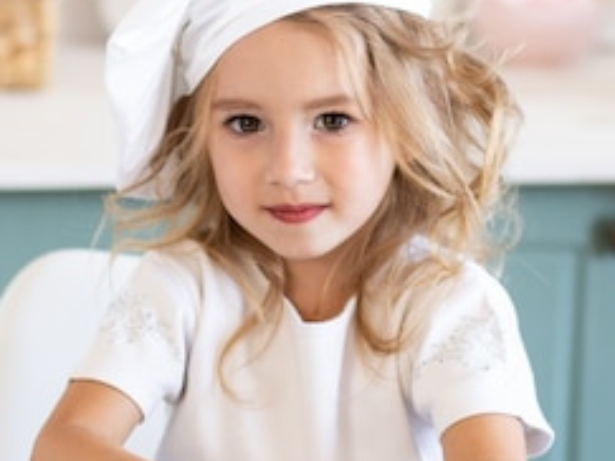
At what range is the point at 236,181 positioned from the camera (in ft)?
4.41

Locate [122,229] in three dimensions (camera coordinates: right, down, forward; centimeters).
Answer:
(-12, 0, 145)

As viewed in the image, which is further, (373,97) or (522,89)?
(522,89)

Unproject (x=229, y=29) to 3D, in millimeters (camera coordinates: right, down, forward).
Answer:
(-47, -120, 1326)

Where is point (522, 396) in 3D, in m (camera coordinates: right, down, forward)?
(0.13, 0.10, 1.37)

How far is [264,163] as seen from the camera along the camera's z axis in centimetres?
134

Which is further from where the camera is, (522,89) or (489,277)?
(522,89)

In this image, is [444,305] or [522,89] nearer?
[444,305]

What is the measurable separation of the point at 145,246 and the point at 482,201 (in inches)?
8.8

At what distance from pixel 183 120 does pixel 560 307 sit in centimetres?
84

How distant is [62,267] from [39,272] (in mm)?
17

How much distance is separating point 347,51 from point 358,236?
16 cm

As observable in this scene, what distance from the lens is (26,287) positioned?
4.83 ft

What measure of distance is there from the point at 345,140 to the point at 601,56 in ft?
4.55

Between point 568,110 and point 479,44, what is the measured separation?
859 millimetres

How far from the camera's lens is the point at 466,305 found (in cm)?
140

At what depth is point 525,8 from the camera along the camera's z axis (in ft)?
8.32

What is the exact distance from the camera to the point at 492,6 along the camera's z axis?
256 cm

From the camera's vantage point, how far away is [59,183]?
2.03m

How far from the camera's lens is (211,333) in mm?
1427

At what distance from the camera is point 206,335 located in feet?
4.68
